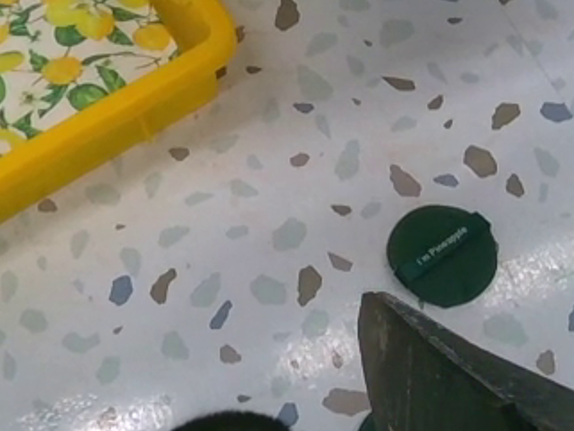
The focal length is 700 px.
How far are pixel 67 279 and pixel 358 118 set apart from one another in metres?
0.179

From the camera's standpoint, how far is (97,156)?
0.369 metres

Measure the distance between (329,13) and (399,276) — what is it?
0.535 ft

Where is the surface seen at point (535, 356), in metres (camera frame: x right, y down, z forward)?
(0.114, 0.065, 0.342)

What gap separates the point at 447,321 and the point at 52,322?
19.7 cm

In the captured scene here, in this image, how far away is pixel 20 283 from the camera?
35.8 cm

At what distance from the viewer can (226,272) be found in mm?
358

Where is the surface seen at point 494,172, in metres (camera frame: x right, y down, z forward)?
(0.105, -0.022, 0.375)

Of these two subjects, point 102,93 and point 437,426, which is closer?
point 437,426

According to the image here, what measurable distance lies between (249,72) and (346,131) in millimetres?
66

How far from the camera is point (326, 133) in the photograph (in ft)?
1.260

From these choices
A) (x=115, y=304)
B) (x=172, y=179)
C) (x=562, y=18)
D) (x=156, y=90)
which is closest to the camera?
(x=156, y=90)

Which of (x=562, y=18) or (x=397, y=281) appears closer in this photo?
(x=397, y=281)

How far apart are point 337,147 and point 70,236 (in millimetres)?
151

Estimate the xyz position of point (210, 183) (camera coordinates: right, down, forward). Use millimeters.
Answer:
(-42, -18, 376)

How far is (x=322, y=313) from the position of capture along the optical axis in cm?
35.0

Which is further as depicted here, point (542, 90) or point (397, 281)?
point (542, 90)

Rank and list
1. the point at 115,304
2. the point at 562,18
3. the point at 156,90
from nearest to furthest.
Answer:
the point at 156,90
the point at 115,304
the point at 562,18

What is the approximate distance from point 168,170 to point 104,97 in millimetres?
53

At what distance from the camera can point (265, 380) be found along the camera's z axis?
1.114ft

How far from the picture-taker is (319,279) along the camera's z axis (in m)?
0.356

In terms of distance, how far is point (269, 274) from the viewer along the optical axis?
35.7 centimetres

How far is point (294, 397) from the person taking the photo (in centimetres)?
33.7
